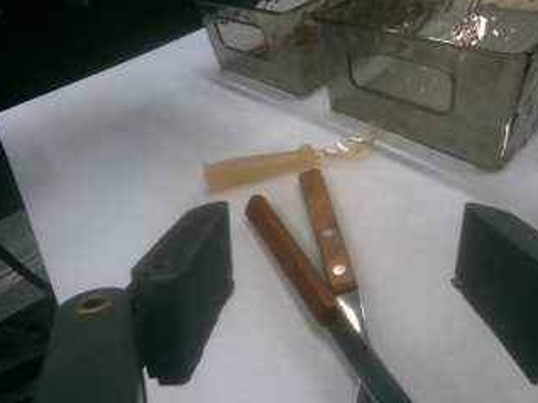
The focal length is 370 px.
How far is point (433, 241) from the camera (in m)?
0.202
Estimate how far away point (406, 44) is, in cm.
21.9
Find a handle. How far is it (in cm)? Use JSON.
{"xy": [230, 173], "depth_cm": 26.0}
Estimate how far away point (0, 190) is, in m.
1.182
